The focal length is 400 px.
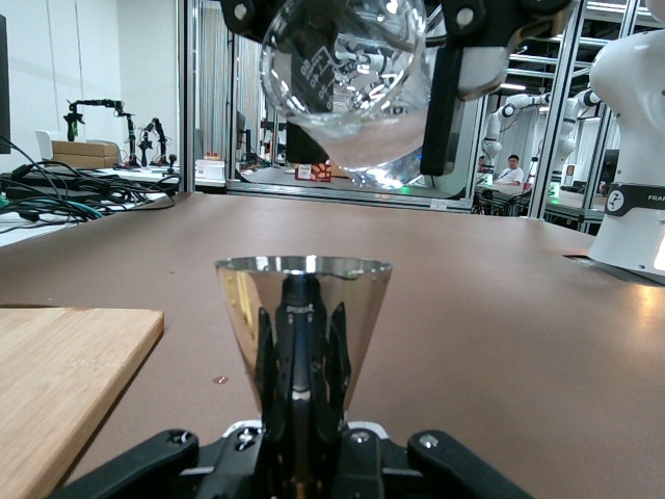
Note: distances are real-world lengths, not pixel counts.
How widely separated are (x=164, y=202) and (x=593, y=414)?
3.364 feet

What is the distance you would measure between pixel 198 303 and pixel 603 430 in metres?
0.349

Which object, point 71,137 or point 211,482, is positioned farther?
point 71,137

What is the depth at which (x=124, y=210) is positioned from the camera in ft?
2.911

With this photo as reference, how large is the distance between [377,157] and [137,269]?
15.29 inches

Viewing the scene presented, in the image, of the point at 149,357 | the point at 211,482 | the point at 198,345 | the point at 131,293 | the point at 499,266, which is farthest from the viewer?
the point at 499,266

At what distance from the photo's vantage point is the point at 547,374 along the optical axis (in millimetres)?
321

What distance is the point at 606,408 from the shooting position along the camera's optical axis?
281 mm

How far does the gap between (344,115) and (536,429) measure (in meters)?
0.222

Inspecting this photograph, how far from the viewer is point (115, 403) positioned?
0.239 m

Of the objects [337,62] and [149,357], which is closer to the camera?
[337,62]

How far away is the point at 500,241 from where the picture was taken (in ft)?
2.991

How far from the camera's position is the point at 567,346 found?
0.376 metres

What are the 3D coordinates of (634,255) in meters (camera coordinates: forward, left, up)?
(0.668, -0.500, -0.001)

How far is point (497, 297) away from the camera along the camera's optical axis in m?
0.503

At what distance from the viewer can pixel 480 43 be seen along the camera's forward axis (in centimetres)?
19.5

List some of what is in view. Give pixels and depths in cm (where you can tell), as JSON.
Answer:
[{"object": "beaker", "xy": [347, 82]}, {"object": "small metal cone cup", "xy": [304, 313], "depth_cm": 9.8}]

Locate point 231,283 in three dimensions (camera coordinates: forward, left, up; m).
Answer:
(0.105, 0.027, -0.008)
